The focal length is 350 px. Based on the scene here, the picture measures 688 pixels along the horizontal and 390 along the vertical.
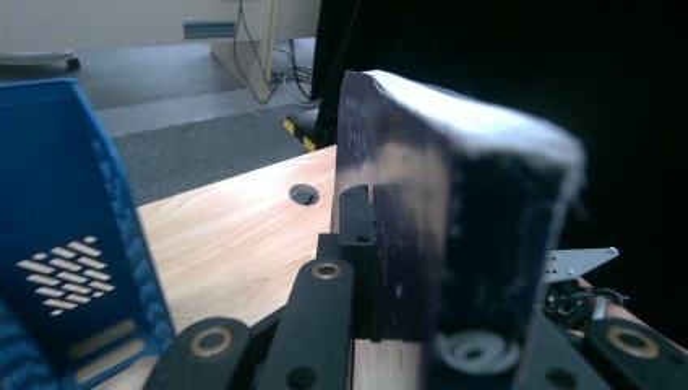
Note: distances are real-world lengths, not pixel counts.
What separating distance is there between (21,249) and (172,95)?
1.645m

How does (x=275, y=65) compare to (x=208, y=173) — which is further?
(x=275, y=65)

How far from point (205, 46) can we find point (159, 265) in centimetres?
202.9

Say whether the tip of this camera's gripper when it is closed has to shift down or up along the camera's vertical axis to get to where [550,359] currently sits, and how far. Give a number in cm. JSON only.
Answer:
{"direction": "down", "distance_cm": 1.9}

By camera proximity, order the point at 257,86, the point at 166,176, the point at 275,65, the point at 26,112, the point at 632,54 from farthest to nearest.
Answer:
the point at 275,65
the point at 257,86
the point at 166,176
the point at 632,54
the point at 26,112

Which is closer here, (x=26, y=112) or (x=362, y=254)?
(x=362, y=254)

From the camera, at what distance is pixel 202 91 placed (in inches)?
69.77

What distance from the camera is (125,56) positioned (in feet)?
5.975

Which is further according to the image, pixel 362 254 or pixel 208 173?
pixel 208 173

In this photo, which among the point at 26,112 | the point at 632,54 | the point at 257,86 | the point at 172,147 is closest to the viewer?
the point at 26,112

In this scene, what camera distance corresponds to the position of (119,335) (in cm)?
36.0

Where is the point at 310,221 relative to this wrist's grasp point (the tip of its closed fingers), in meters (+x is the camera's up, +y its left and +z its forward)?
(-0.035, 0.061, 0.425)

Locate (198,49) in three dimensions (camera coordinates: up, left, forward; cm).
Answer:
(85.4, 85.7, 206.2)

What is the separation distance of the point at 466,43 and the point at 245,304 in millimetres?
1291

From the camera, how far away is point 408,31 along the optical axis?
1.527 metres

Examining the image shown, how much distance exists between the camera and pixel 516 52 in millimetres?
1062

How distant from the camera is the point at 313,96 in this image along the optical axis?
1678 millimetres

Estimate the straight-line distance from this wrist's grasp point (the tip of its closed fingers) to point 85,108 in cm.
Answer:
18.1

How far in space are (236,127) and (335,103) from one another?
478 millimetres

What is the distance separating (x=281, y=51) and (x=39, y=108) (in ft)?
6.932

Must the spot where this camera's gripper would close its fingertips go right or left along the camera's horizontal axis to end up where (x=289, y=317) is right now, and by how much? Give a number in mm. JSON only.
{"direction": "left", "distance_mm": 20}

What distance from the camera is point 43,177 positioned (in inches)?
9.05

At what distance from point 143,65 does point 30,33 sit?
29.31 inches

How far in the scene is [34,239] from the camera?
0.254 m

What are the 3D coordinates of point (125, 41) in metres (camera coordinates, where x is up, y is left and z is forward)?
(0.553, 0.790, 1.260)

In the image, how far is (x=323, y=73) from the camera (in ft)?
5.246

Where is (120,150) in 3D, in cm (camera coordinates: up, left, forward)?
(17.1, 87.0, 136.1)
